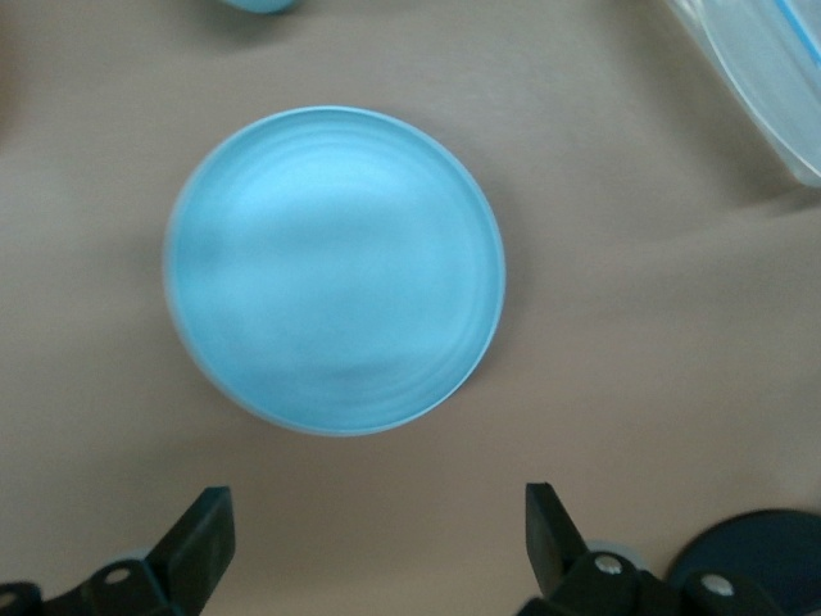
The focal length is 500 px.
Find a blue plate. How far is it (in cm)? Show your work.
Pixel: (336, 270)
Edges: (202, 164), (467, 376)
Size in the image = √((467 − 202)² + (376 − 164)²) = 339 px
Physical size ≈ 20.5 cm
Depth = focal length × physical size / size in the image = 500 × 20.5 / 339 = 30.2 cm
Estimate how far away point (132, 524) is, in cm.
36.1
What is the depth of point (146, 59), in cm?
27.4
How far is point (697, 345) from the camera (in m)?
0.324
